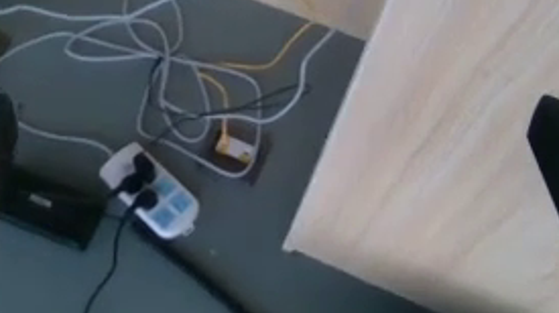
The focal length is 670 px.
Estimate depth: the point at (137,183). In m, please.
0.953m from the camera.
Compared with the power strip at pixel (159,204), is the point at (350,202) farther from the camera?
no
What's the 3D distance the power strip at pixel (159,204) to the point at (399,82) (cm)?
Just about 49.9cm.
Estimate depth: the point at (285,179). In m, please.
1.016m.
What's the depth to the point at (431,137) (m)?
Maybe 0.607m.
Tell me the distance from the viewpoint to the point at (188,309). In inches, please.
I'd estimate 36.1in.
